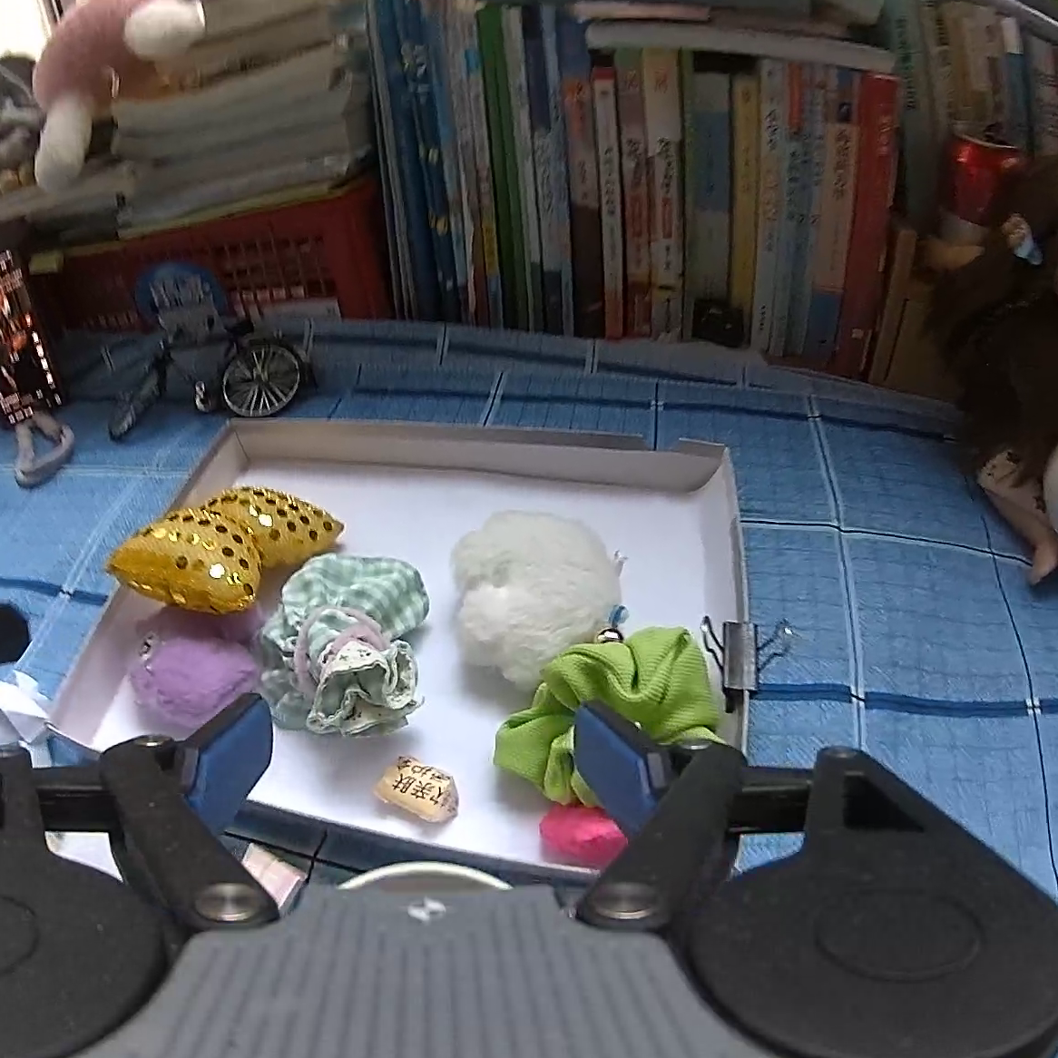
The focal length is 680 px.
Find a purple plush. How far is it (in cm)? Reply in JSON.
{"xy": [191, 675], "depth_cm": 28.2}
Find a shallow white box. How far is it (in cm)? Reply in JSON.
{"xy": [437, 439], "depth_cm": 38.8}
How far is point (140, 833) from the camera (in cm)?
6.8
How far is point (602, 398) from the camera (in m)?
0.442
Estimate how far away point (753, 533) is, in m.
0.338
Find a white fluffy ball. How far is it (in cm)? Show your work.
Position in the image: (528, 592)
Endpoints: (460, 644), (595, 532)
Size in the image = √((595 − 460)² + (644 − 532)²) = 175 px
True size ≈ 8.0 cm
Distance = focal length × true size ÷ size in the image = 680 × 8.0 ÷ 175 = 31.1 cm
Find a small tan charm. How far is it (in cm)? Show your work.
Position in the image: (420, 788)
Endpoints: (384, 773), (458, 810)
Size in the image = √((458 − 384)² + (810 − 773)²) = 83 px
True size ≈ 3.4 cm
Distance = focal length × true size ÷ size in the image = 680 × 3.4 ÷ 83 = 27.9 cm
